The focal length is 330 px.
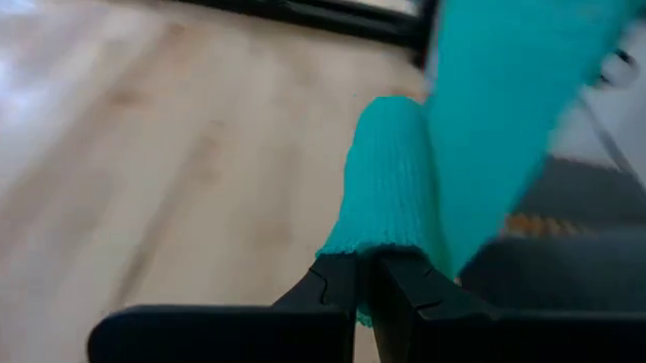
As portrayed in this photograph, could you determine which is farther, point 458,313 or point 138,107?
point 138,107

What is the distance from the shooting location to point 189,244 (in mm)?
246

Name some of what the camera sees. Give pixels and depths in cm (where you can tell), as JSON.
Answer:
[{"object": "flat strip", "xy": [508, 91]}, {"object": "bandage", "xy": [390, 174], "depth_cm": 10.5}]

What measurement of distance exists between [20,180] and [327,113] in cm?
27.3

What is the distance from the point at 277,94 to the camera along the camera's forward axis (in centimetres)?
37.2

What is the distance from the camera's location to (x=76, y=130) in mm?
296

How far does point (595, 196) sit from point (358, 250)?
1855 millimetres

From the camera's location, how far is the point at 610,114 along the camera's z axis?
6.567 ft

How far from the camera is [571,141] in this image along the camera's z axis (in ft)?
5.76

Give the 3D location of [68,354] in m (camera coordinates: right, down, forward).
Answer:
(-0.149, 0.101, 0.192)

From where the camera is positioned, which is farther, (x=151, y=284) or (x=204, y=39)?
(x=204, y=39)

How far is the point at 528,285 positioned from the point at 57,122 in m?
0.62

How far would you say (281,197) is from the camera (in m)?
0.28

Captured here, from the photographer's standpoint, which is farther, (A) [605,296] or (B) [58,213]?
(A) [605,296]

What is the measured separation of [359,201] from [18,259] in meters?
0.25

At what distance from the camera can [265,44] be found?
0.43 meters

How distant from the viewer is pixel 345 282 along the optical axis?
68mm

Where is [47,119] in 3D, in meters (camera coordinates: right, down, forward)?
(-0.247, -0.055, 0.298)
